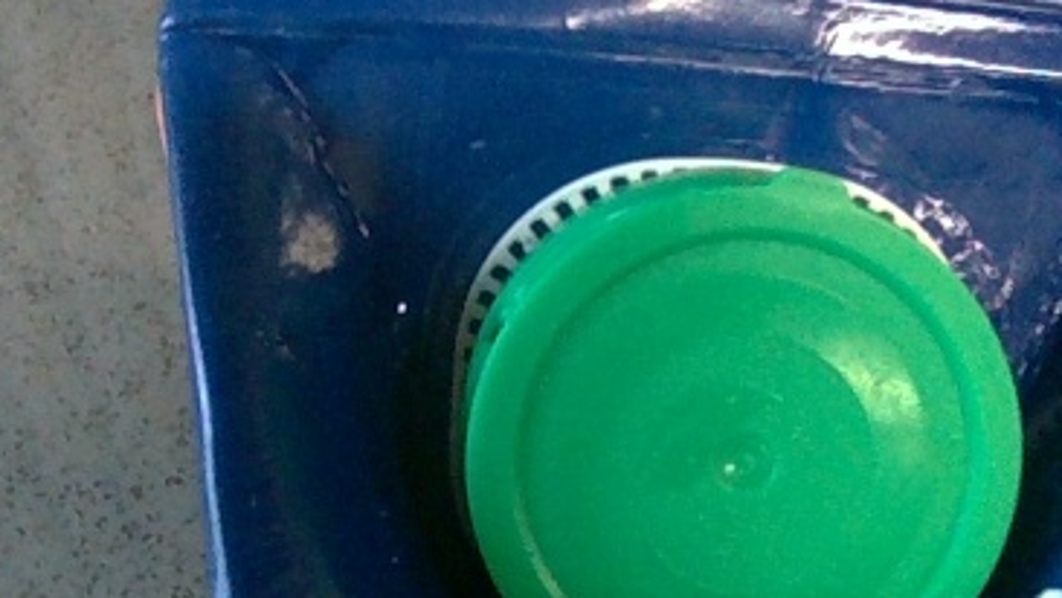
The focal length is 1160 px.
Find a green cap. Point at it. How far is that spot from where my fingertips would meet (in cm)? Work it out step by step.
Where the fingertips would meet: at (615, 517), depth ≈ 10.2 cm
Green cap: at (741, 431), depth ≈ 6.4 cm
Forward = object depth − fingertip depth = 6.4 − 10.2 = -3.8 cm
Right of the fingertips ≈ 0.4 cm
Down from the fingertips ≈ -1.3 cm
Straight-line distance = √(forward² + right² + down²) = √((-3.8)² + 0.4² + (-1.3)²) = 4.0 cm
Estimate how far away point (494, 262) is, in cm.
6.9
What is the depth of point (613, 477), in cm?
6.4
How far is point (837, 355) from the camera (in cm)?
6.3
